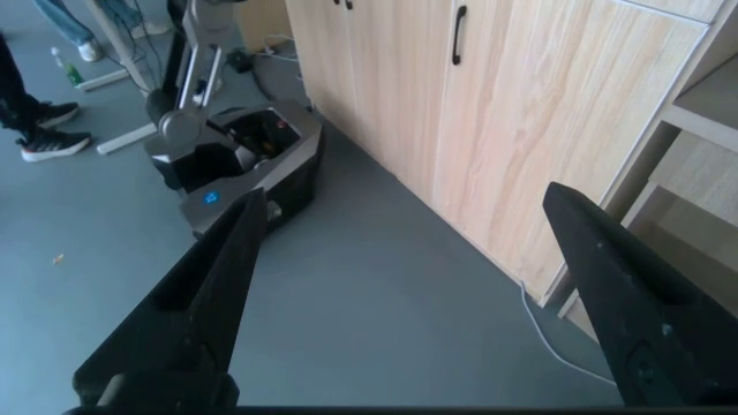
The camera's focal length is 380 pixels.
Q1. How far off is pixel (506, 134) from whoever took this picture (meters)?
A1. 0.775m

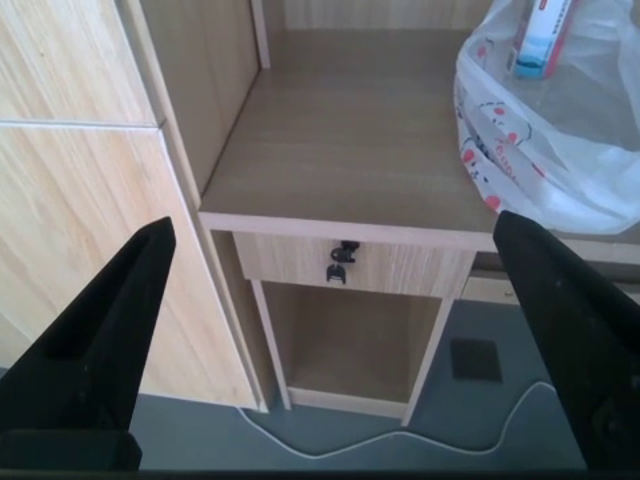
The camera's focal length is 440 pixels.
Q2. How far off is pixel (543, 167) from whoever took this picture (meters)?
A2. 0.381m

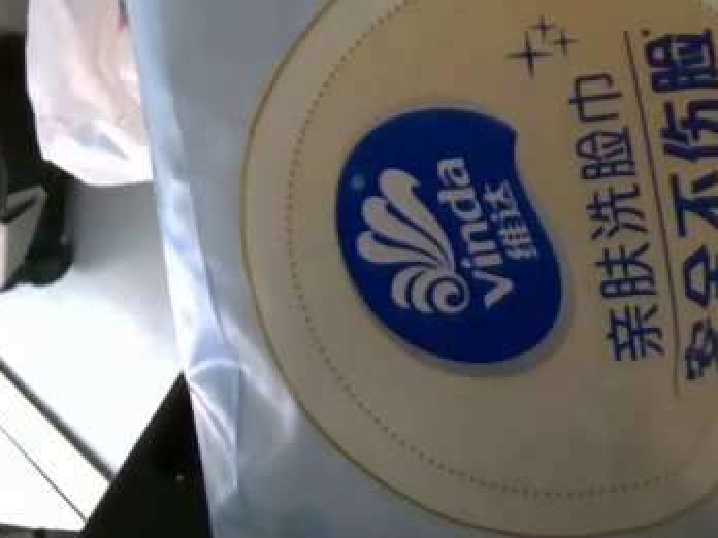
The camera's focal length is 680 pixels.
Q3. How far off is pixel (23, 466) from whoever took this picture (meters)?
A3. 2.176m

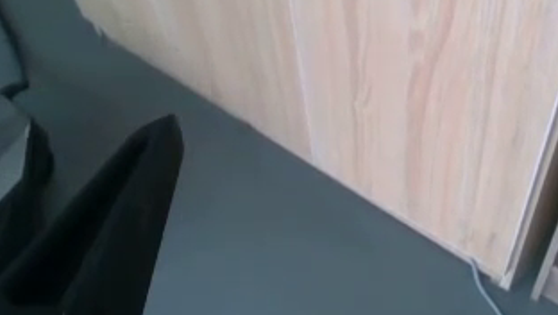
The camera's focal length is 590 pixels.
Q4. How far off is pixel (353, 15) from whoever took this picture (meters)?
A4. 0.755m

